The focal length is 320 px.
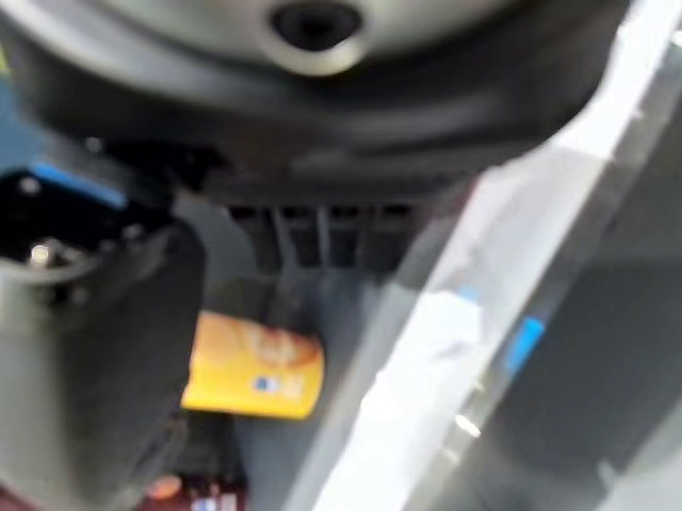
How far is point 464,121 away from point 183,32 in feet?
0.129

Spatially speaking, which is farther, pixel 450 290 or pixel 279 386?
pixel 279 386

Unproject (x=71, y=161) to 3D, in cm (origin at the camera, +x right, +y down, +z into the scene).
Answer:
(-5.3, -2.1, 6.3)

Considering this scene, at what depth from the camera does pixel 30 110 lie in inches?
1.91

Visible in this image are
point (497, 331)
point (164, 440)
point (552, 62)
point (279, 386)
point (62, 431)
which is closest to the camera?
point (552, 62)

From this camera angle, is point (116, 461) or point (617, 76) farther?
point (617, 76)

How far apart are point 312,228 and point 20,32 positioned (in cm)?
9.0

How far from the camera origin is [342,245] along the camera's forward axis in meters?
0.136

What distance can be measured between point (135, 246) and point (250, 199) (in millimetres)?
26

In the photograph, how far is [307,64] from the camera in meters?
0.042

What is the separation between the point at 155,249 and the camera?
0.071 m

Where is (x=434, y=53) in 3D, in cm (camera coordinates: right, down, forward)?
(1.2, -2.8, 4.2)

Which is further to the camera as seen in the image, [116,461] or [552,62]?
[116,461]

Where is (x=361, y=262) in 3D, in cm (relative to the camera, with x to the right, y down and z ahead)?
(1.0, -0.2, 14.7)

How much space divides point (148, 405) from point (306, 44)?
0.322ft

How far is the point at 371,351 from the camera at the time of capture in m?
0.190

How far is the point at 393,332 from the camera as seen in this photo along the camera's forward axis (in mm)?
175

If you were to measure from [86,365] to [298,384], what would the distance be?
0.175 metres

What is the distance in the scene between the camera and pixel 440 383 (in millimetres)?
158

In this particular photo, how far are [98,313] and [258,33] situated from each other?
59 millimetres

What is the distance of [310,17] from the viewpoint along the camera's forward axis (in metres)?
0.040

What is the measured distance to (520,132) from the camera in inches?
2.00

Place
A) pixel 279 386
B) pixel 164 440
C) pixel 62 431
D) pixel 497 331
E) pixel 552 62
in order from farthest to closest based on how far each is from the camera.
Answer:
pixel 279 386 > pixel 497 331 > pixel 164 440 > pixel 62 431 > pixel 552 62
